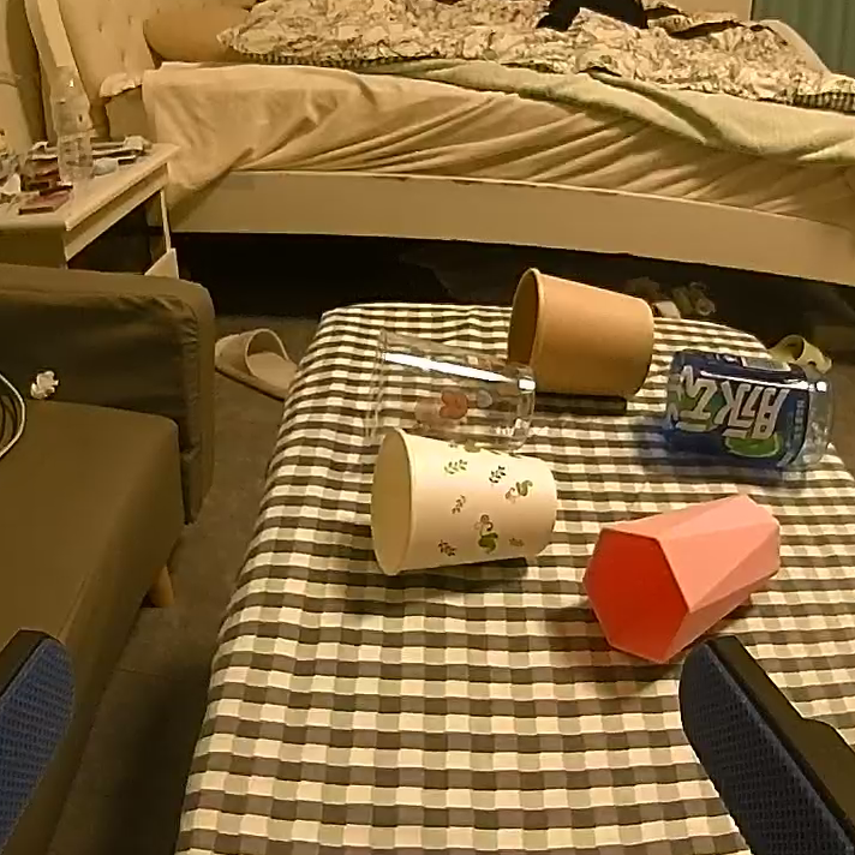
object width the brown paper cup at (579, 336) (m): 0.076
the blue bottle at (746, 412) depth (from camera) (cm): 42.5
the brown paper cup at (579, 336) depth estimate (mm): 473
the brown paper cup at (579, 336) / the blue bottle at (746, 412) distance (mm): 121
